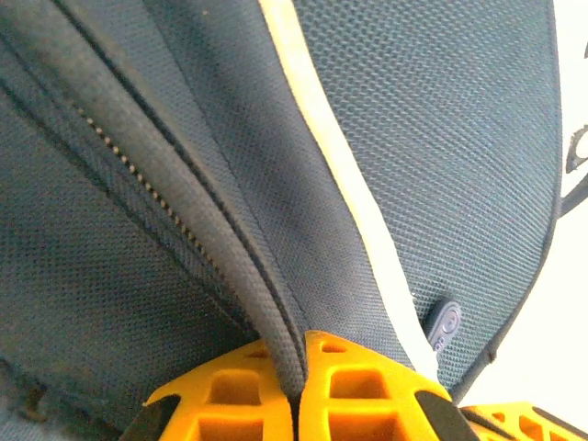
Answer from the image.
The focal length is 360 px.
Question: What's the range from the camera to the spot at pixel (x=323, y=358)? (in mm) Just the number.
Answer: 75

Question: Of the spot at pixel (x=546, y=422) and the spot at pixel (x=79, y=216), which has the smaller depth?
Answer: spot at pixel (x=79, y=216)

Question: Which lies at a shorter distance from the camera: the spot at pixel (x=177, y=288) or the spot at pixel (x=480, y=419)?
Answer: spot at pixel (x=177, y=288)

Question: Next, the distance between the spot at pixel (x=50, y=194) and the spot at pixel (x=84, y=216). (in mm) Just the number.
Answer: 6

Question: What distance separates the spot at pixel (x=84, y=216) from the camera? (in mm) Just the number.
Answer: 66

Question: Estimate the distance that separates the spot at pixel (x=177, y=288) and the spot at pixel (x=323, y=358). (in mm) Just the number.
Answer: 35

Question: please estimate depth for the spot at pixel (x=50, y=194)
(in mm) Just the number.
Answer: 62

